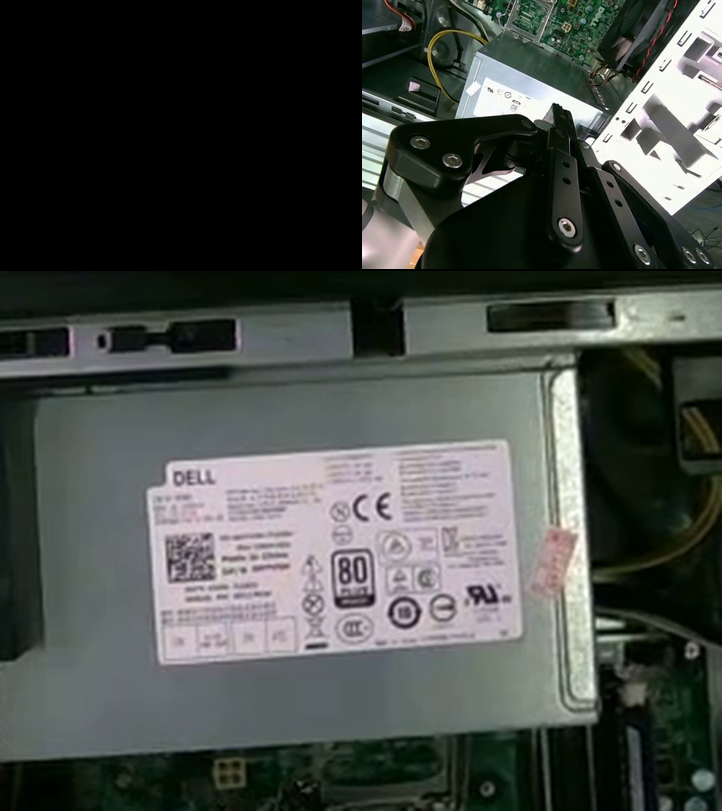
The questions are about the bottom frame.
<question>Would the power supply at pixel (x=295, y=569) make it through a 6 inches-wide passage? True or false?</question>
<answer>true</answer>
<question>Estimate the actual length of the power supply at pixel (x=295, y=569). (Unit: inches) A rough figure will do. Number only.</question>
<answer>4</answer>
<question>The power supply at pixel (x=295, y=569) — depth, in inches? A rough figure will do. Number only.</question>
<answer>9</answer>
